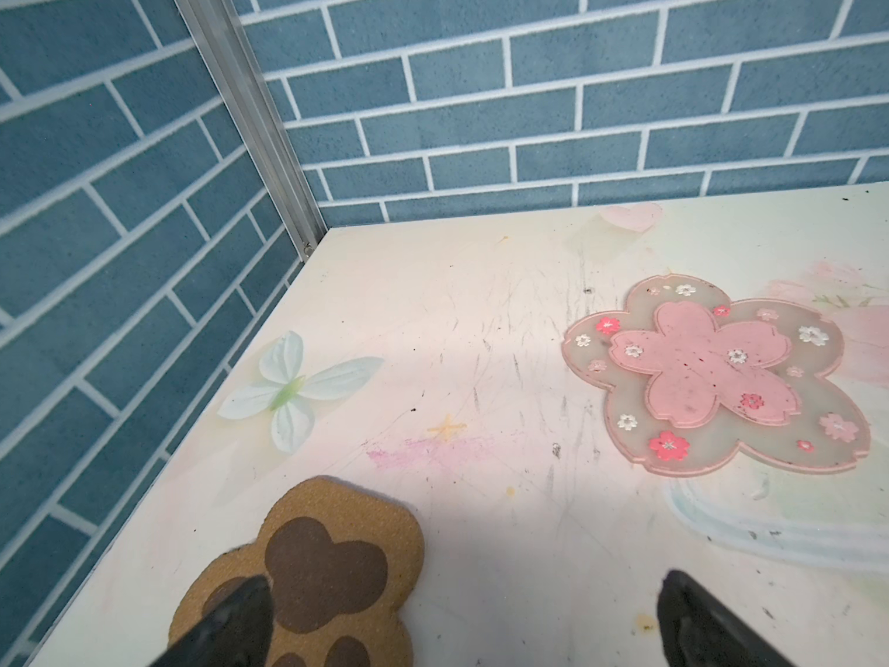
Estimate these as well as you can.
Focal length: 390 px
**From the tips of the fingers, how far is it to the tan paw coaster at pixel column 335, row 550 (mm)? Tell me briefly.**
The fingertips are 126 millimetres from the tan paw coaster.

